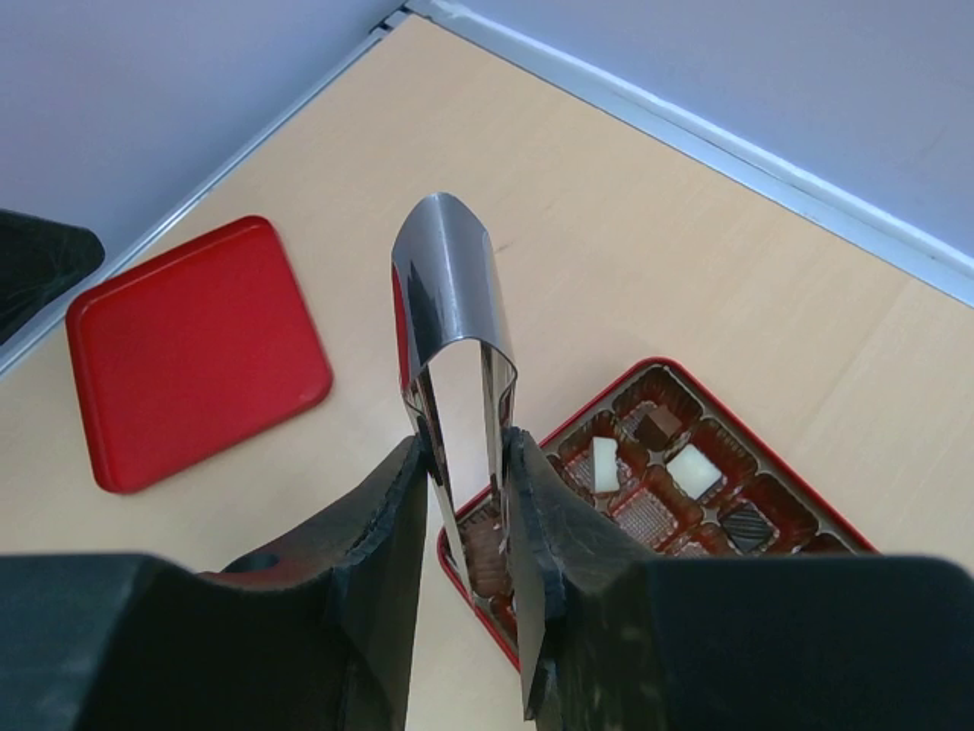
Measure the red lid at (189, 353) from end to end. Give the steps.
Real span ~ 18.8 cm
Endpoints: (81, 405), (302, 300)
Span in pixels = sqrt((302 - 81)**2 + (405 - 300)**2) = 245 px
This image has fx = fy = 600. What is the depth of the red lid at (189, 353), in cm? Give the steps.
Depth = focal length * real span / span in pixels = 600 * 18.8 / 245 = 46.0 cm
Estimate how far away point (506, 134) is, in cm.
51.8
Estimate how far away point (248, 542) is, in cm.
40.5
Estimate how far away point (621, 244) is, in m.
0.462
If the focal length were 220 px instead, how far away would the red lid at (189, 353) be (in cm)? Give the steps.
Depth = focal length * real span / span in pixels = 220 * 18.8 / 245 = 16.9 cm
